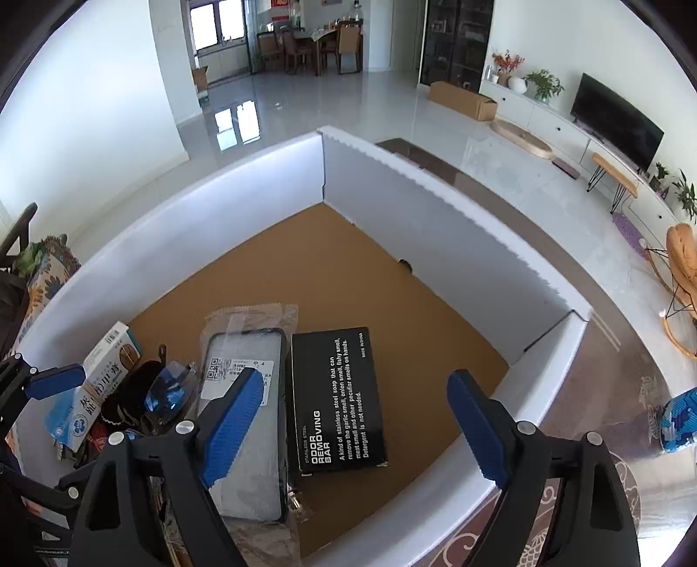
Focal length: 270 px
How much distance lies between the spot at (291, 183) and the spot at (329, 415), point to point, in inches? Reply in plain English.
The vector from the spot at (291, 183) to the spot at (329, 415) has a length of 9.7 in.
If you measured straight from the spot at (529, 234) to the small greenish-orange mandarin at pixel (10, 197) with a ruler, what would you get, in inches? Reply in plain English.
I can't see the small greenish-orange mandarin here.
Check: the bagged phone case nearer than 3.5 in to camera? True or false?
false
